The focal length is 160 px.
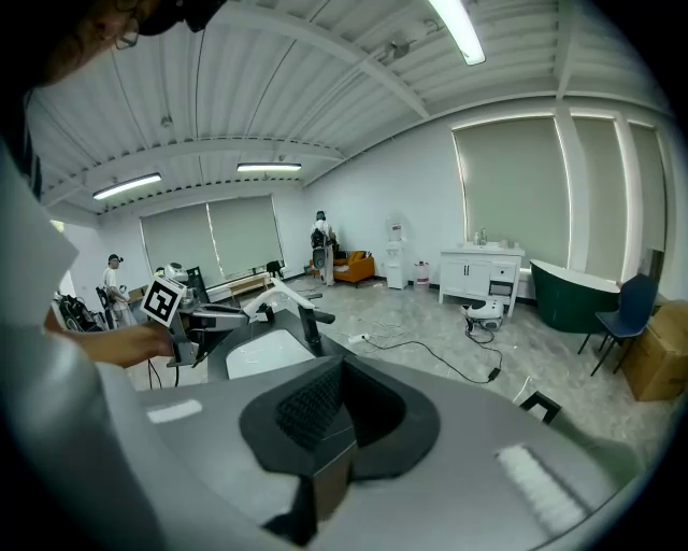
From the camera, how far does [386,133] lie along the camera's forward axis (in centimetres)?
225.3

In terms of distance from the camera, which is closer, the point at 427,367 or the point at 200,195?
the point at 427,367

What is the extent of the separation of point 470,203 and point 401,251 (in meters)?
1.359

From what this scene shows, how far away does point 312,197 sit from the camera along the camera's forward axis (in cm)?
459.3

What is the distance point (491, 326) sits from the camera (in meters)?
1.384

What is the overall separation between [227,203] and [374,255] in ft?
13.291

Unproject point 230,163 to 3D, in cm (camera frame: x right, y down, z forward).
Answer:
(-226.4, -224.0, 248.3)

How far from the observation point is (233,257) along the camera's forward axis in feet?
12.835

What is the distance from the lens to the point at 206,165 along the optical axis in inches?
86.56

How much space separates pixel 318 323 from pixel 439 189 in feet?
9.189

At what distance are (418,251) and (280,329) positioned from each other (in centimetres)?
272.7

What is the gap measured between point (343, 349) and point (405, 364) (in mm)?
1058

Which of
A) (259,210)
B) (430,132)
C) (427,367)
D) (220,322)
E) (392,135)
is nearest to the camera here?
(220,322)

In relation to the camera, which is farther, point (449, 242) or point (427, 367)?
point (449, 242)

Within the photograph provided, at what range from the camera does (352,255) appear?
12.435ft

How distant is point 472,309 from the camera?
1634mm

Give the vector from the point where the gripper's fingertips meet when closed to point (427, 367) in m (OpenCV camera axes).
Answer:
(0.743, 0.763, 1.119)

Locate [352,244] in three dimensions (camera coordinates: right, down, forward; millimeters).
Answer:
(210, -748, 4004)

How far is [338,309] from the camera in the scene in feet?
8.534

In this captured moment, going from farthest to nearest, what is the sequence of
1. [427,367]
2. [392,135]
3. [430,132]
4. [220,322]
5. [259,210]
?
[259,210] → [392,135] → [430,132] → [427,367] → [220,322]

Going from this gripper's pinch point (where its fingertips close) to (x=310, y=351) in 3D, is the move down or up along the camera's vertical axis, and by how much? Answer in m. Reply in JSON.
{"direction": "down", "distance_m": 0.257}

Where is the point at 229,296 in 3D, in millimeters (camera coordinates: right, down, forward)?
(-3037, 578, 3792)

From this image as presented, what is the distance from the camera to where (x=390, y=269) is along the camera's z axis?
2.987 m

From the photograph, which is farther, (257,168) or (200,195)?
(200,195)

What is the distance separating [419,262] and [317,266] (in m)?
2.127

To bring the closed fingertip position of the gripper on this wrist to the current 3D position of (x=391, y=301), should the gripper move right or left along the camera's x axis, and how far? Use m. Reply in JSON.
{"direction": "right", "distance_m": 0.785}

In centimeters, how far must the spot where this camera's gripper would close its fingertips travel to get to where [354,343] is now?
177.8
